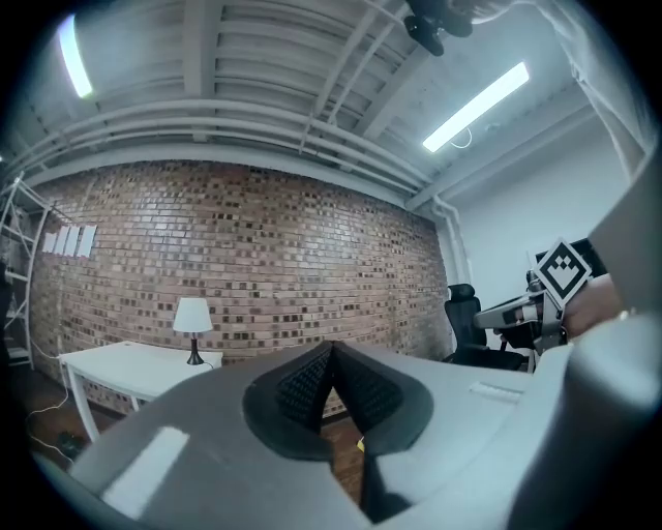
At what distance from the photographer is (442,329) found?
76.39 inches

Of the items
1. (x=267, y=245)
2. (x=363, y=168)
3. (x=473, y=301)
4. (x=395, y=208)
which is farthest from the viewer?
(x=395, y=208)

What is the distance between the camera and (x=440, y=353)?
1.817m

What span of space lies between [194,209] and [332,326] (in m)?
1.489

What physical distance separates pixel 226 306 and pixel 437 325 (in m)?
2.511

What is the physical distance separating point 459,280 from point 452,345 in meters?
1.111

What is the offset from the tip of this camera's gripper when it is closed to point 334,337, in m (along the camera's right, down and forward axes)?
(0.025, 0.559, 1.133)

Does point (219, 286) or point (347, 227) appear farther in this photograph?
point (347, 227)

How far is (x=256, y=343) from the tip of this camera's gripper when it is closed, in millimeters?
1141

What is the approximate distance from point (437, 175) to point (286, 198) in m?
2.520

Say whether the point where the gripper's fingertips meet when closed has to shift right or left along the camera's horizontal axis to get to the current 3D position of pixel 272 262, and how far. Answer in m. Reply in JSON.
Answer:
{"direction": "left", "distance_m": 0.461}

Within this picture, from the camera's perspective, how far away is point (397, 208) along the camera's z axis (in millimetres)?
2075

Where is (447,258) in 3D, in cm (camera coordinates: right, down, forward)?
(199.1, -12.2, 229.9)

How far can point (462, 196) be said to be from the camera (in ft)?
6.363

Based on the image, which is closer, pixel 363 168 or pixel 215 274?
pixel 215 274

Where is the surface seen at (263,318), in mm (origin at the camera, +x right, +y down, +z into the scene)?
(-489, 384, 1047)

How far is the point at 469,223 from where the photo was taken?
1879mm

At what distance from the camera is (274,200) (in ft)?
4.245

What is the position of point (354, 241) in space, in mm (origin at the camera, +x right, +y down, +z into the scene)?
(240, -242, 1567)

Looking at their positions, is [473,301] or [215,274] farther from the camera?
[473,301]

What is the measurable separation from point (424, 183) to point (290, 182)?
1819 mm

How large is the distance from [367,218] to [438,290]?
1.547 meters

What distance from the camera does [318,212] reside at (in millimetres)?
1461

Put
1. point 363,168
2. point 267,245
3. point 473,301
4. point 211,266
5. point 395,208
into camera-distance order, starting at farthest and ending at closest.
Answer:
1. point 395,208
2. point 363,168
3. point 473,301
4. point 267,245
5. point 211,266

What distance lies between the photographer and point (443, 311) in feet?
6.691

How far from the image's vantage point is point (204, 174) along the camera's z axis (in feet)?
3.441

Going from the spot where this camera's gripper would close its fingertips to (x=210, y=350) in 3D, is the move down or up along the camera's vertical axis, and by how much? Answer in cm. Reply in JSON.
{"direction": "down", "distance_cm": 53.0}
